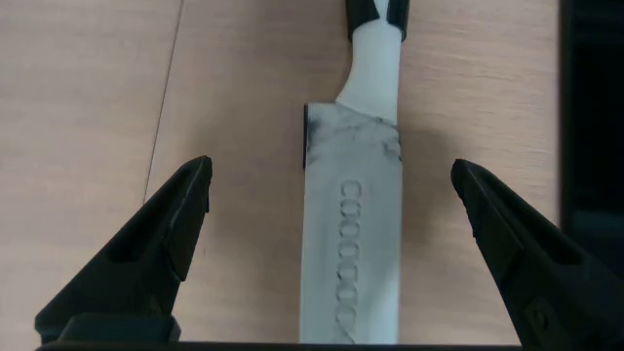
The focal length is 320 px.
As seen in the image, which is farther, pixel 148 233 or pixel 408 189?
pixel 408 189

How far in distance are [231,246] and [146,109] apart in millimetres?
81

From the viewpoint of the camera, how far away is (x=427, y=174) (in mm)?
150

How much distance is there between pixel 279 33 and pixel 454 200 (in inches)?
4.72

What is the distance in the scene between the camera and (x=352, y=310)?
130 mm

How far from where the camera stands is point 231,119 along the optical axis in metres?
0.16

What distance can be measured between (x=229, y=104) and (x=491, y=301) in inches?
6.05

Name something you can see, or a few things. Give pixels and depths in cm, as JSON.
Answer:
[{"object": "knife blade", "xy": [353, 254], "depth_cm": 13.3}]

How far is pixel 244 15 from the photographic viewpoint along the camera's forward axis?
0.17m

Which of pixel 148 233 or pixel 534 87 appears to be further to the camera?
pixel 534 87

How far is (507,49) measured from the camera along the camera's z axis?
0.517 feet

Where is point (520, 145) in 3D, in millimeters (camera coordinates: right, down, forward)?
(100, -14, 151)

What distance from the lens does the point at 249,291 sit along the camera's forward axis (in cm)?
14.5

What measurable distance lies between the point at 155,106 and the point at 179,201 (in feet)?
0.28

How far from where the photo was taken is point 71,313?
6.1 cm

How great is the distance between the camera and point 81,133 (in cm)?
15.9

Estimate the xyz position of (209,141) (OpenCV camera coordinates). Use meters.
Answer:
(-0.050, -0.016, 0.156)
